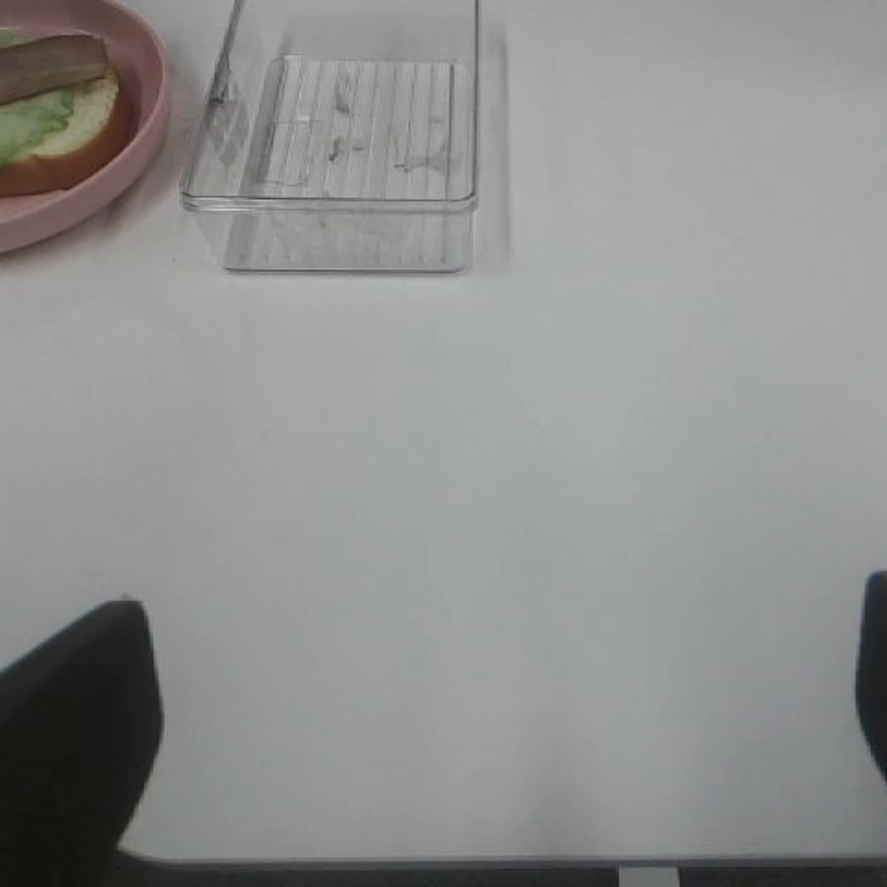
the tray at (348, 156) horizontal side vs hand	Left.
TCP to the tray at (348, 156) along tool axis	41.2 cm.
